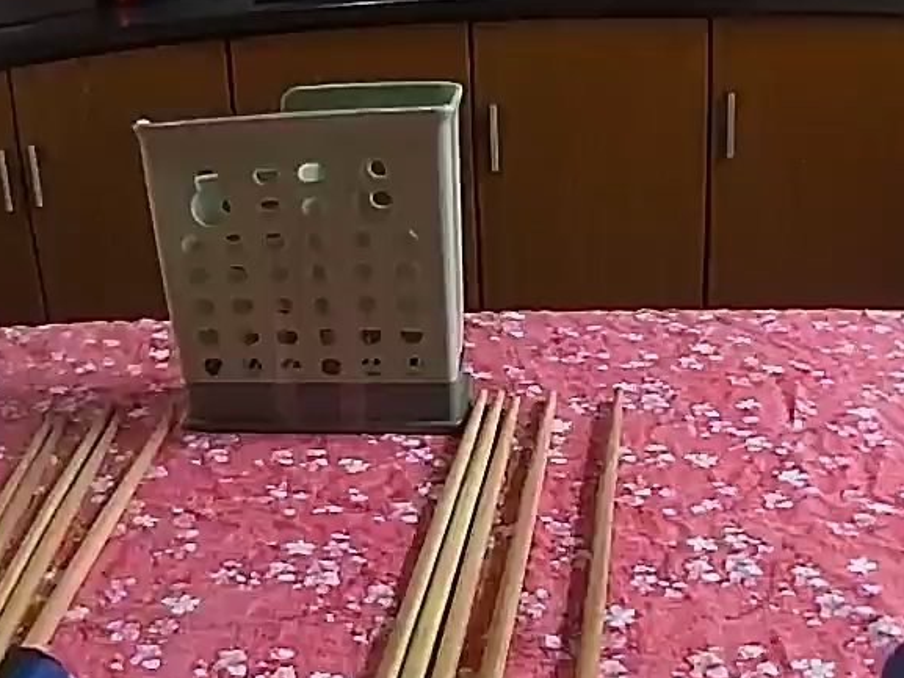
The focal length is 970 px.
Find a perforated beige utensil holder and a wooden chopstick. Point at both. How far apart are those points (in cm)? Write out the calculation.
Perforated beige utensil holder: pixel (310, 229), depth ≈ 37.8 cm
Wooden chopstick: pixel (528, 504), depth ≈ 34.9 cm
Offset across the image ≈ 13.5 cm
Depth offset = 37.8 - 34.9 = 2.9 cm
Total distance = √(offset across the image² + depth offset²) = √(13.5² + 2.9²) = 13.8 cm
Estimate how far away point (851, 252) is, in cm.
154.6
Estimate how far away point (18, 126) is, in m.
1.399
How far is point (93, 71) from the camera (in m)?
1.372
